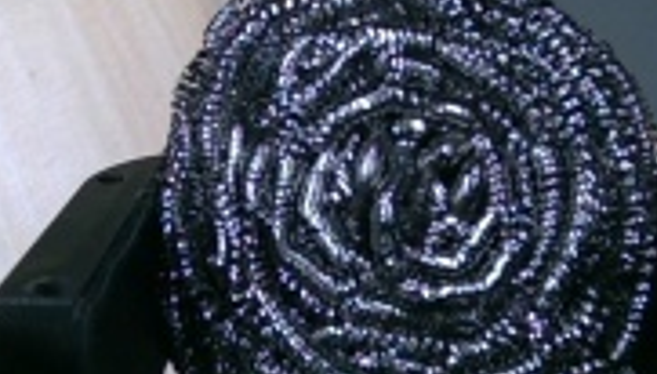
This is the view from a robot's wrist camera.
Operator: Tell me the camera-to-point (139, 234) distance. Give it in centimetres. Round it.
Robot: 8
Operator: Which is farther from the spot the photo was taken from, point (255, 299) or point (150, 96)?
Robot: point (150, 96)
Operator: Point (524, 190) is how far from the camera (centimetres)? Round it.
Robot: 7
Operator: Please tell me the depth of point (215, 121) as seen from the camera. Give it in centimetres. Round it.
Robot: 7
